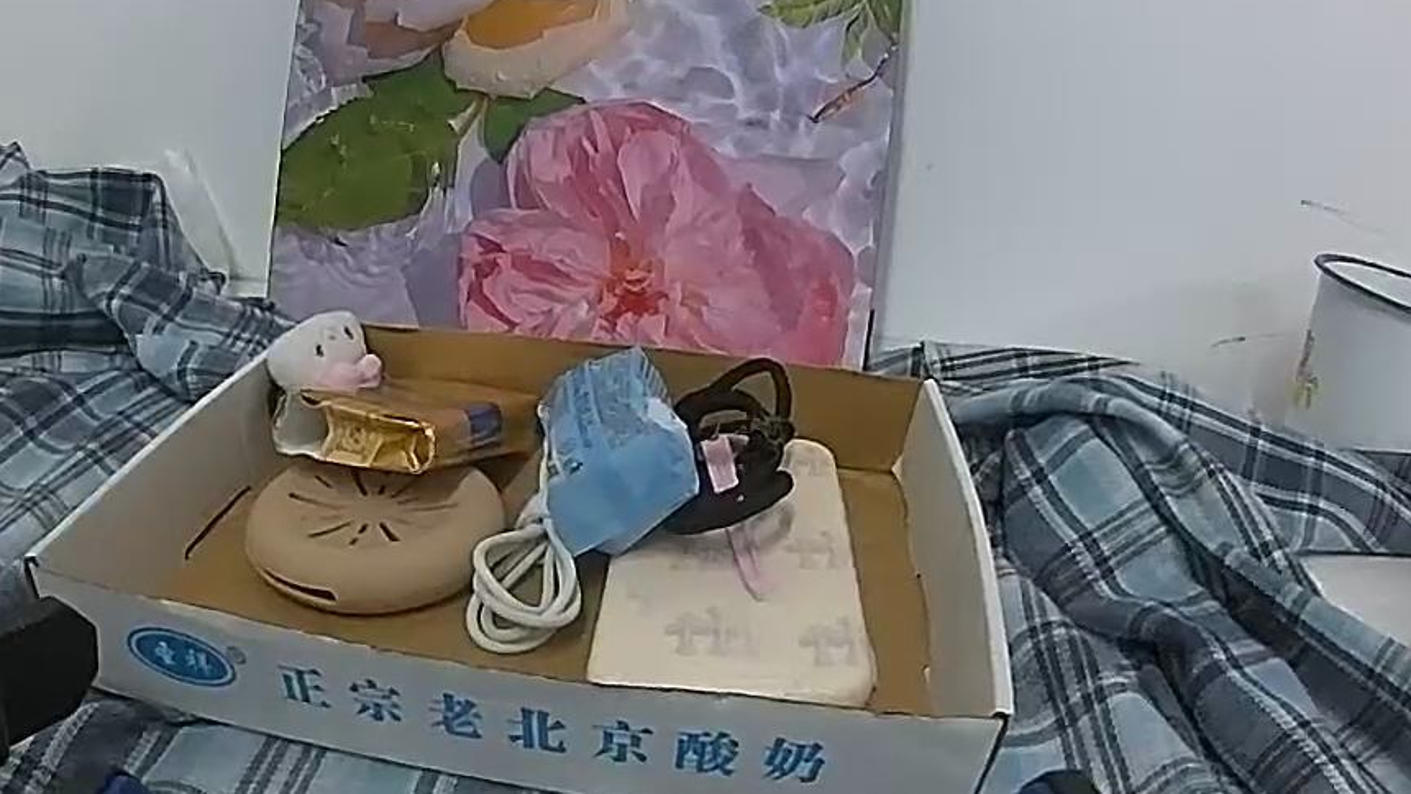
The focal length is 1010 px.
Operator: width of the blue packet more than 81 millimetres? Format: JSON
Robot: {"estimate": false}
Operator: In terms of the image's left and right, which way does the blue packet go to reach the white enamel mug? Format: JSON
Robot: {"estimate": "right"}
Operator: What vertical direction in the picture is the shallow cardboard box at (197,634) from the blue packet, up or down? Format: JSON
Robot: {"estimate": "down"}
